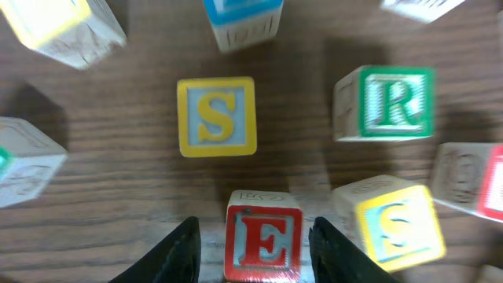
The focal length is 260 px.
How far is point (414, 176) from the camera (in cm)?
13.1
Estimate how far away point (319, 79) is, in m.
0.130
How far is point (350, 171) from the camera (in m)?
0.130
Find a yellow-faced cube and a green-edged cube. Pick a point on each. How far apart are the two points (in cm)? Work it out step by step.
Yellow-faced cube: pixel (217, 120), depth ≈ 10.0 cm
Green-edged cube: pixel (383, 94), depth ≈ 10.1 cm
Offset across the image ≈ 6.6 cm
Depth offset = 10.1 - 10.0 = 0.1 cm
Total distance = sqrt(offset across the image^2 + depth offset^2) = sqrt(6.6^2 + 0.1^2) = 6.6 cm
